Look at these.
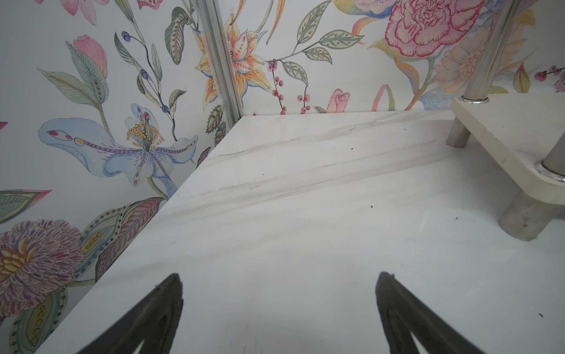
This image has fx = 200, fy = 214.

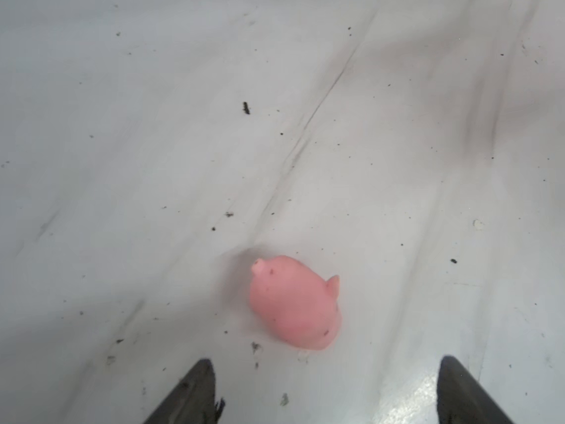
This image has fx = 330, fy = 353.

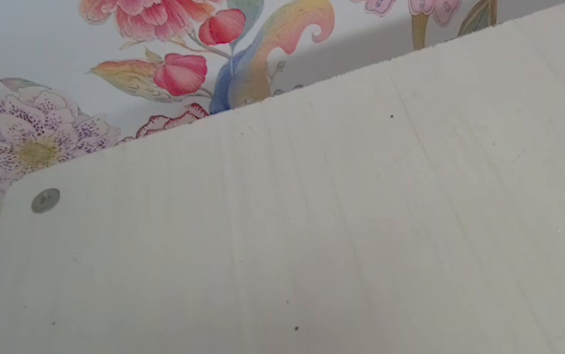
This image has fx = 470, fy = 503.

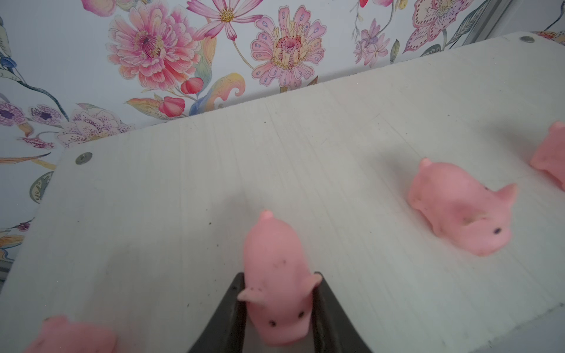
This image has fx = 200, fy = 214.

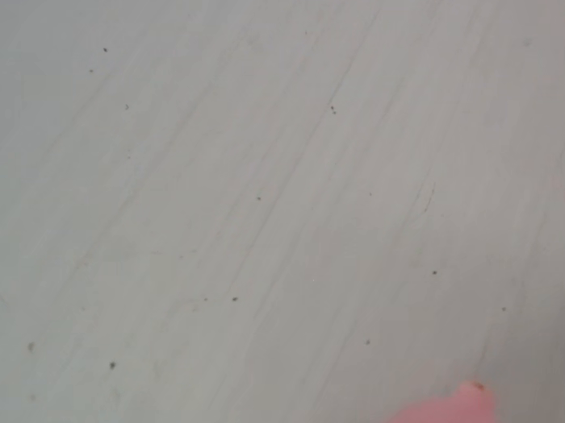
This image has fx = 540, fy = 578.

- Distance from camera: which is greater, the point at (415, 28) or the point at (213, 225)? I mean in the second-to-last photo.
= point at (415, 28)
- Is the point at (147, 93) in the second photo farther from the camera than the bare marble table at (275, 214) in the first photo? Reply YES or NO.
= NO
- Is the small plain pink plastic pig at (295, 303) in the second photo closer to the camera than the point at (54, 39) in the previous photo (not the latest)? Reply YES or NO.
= YES
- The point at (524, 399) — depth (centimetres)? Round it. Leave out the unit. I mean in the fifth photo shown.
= 10
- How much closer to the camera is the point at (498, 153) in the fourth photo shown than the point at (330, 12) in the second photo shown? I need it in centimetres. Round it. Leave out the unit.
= 10
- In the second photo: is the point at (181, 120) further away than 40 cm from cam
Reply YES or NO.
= NO
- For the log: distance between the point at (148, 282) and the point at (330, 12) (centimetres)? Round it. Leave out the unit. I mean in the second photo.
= 21
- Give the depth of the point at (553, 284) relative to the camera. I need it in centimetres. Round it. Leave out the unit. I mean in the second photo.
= 21
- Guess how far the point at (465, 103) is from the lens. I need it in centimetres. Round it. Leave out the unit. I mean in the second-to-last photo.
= 17
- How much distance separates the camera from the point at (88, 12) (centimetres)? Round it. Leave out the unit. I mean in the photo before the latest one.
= 24
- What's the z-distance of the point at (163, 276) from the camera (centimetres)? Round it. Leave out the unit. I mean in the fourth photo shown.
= 11
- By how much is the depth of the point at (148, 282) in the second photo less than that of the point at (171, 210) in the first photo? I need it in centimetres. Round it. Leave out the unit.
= 11
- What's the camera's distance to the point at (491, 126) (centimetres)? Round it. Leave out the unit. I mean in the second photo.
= 24
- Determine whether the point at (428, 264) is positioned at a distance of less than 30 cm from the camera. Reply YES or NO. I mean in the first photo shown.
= YES
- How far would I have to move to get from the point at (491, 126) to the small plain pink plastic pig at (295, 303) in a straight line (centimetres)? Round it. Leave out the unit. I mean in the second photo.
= 22
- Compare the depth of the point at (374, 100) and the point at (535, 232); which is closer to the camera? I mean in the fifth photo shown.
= point at (535, 232)
